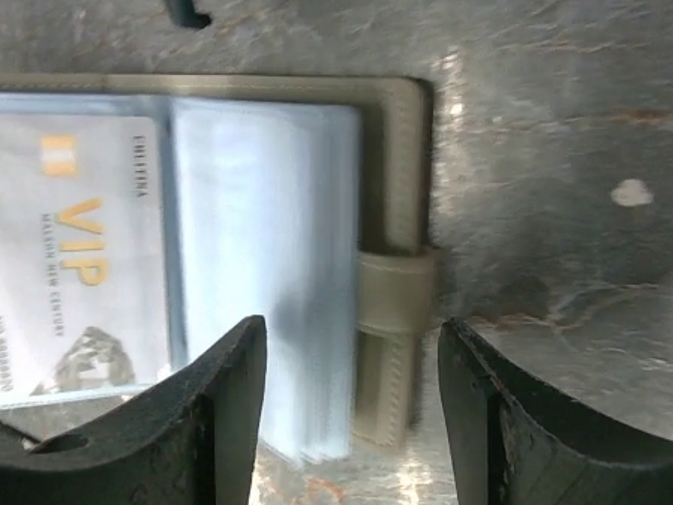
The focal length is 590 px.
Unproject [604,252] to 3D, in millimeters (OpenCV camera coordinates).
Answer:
(62, 0, 133)

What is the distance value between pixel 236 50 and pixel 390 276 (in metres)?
0.078

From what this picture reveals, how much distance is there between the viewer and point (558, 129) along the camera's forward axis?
0.132 m

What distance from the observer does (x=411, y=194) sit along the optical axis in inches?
6.01

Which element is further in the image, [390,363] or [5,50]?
[5,50]

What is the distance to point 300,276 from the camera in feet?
0.490

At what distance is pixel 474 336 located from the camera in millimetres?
128

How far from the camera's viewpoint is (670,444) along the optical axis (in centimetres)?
7.0

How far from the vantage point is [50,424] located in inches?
10.35

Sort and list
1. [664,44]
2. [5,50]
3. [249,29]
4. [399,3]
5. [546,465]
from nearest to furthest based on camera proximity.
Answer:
[546,465]
[664,44]
[399,3]
[249,29]
[5,50]

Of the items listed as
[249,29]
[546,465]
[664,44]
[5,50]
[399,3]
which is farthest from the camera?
[5,50]

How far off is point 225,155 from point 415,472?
0.107 metres

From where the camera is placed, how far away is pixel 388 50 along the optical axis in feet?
0.481

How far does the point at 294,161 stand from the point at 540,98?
59 mm

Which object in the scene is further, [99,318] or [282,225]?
[99,318]

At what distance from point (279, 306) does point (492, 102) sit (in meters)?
0.074

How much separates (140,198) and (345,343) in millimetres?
75

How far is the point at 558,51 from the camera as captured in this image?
0.128 meters

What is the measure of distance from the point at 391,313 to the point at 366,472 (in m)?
0.062

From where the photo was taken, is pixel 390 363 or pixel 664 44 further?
pixel 390 363

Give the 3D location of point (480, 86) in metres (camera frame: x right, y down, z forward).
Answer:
(0.034, -0.039, 0.138)

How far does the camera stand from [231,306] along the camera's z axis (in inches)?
6.60

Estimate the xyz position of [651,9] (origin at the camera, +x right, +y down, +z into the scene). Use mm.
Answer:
(64, -50, 117)
